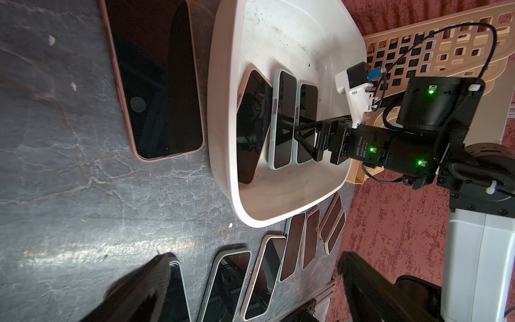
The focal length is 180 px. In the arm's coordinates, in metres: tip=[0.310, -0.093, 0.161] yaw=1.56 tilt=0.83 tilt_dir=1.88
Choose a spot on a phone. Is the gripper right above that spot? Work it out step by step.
Phone: at (147, 27)
Where the gripper would land: (157, 186)
Error right in the picture ≈ 0.004 m
Error up in the picture ≈ 0.142 m
Picture right, in the arm's axes = (cos(yaw), sin(yaw)) = (cos(1.56), sin(1.56)) = (0.011, 1.000)
Picture up, in the arm's axes = (-sin(yaw), cos(yaw)) = (-1.000, 0.011)
Move = error right * picture right + error up * picture up = 0.004 * (0.011, 1.000) + 0.142 * (-1.000, 0.011) = (-0.142, 0.006) m
New position = tip + move = (0.310, -0.093) + (-0.142, 0.006) = (0.168, -0.087) m
Distance to move = sqrt((-0.142)^2 + 0.006^2) = 0.142 m
Lined up (within 0.02 m)? 0.142 >= 0.02, so no
